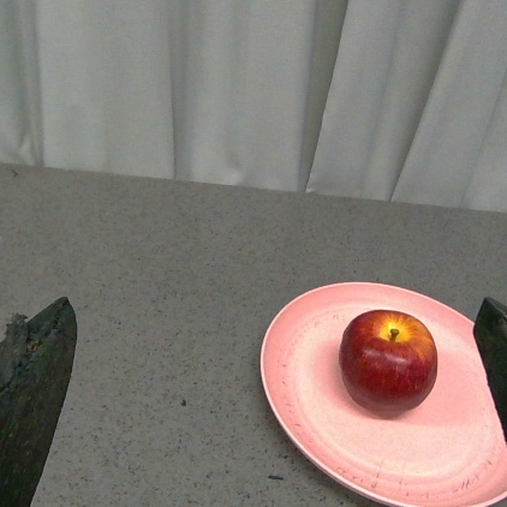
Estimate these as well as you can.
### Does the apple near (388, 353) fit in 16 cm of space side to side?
Yes

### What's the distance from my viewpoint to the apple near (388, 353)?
36.7 cm

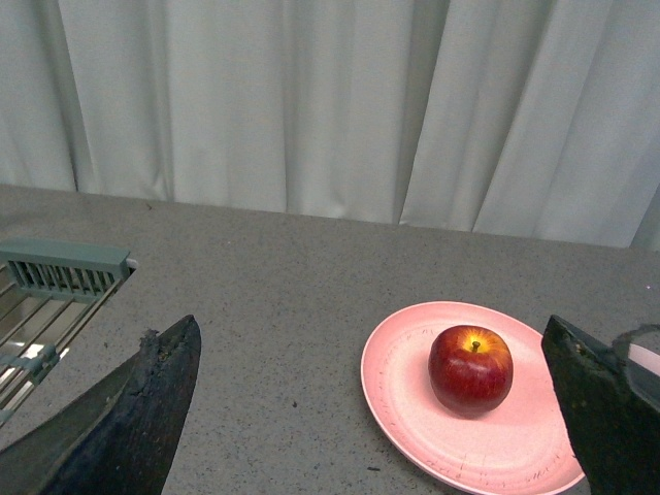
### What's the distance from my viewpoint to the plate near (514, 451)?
37.3 cm

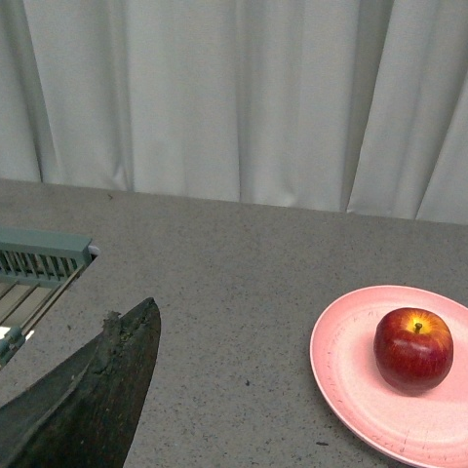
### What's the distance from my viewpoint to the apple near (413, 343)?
36.7 cm

